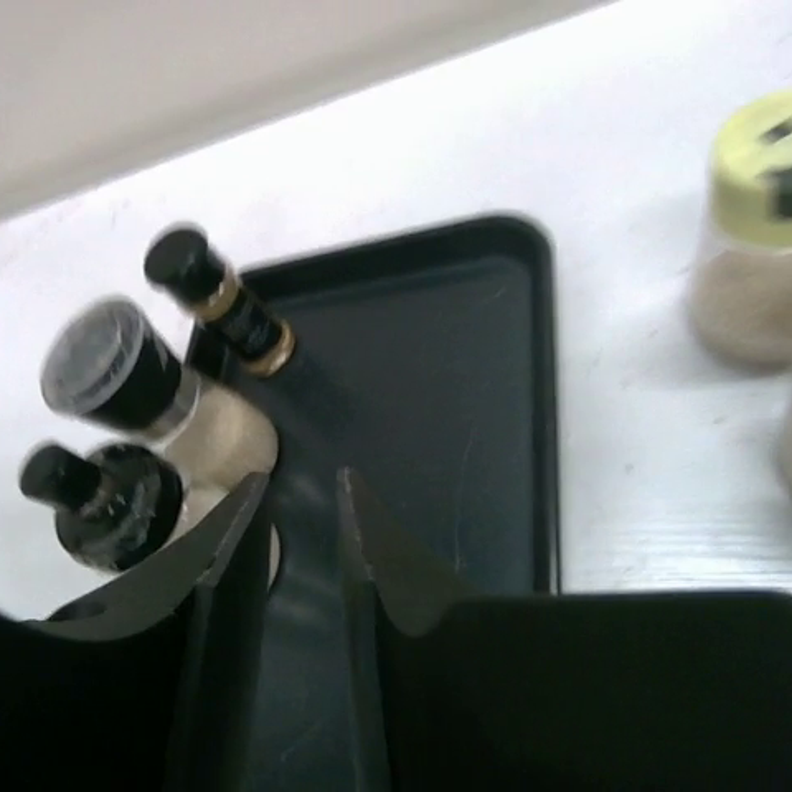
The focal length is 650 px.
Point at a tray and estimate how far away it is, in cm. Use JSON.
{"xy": [418, 380], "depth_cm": 37.5}
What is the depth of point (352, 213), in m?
0.47
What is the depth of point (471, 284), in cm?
38.9
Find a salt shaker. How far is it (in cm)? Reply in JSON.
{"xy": [771, 254], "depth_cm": 23.7}
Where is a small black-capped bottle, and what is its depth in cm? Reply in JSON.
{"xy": [183, 264], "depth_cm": 35.1}
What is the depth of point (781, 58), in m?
0.36
